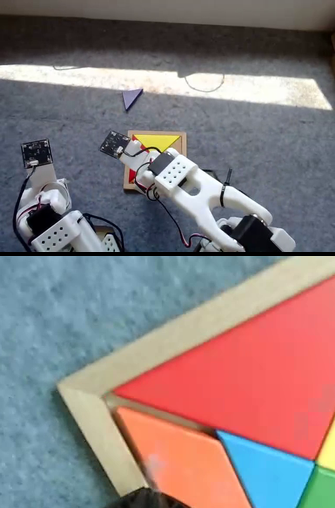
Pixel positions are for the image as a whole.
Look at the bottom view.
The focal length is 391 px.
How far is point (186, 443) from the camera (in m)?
0.126
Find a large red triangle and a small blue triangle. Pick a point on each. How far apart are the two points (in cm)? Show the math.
Large red triangle: pixel (273, 364), depth: about 12.0 cm
Small blue triangle: pixel (273, 478), depth: about 12.8 cm
Gap across the image: about 3.6 cm
Depth gap = 12.8 - 12.0 = 0.8 cm
Total distance = sqrt(gap across the image^2 + depth gap^2) = sqrt(3.6^2 + 0.8^2) = 3.7 cm
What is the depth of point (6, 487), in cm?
13.7
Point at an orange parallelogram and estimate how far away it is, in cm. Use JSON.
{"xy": [190, 478], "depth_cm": 12.9}
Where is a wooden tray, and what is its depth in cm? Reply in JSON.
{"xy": [238, 308], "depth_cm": 11.6}
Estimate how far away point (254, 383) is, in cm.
12.1
